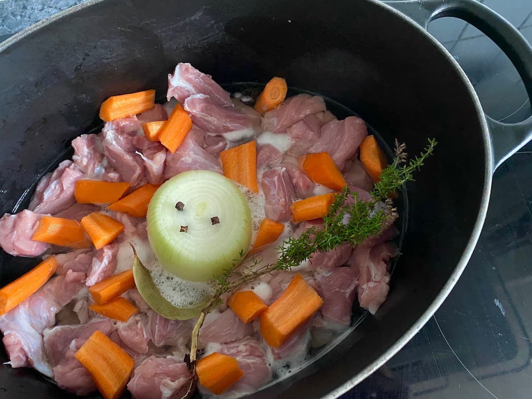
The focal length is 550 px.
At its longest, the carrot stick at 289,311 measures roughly 4.7 centimetres.
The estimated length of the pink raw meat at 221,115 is 6.3 centimetres.
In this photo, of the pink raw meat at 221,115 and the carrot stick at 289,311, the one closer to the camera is the carrot stick.
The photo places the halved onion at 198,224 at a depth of 38.2 centimetres.
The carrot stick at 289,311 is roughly 2.4 centimetres across.
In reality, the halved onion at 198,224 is 7.4 centimetres wide.
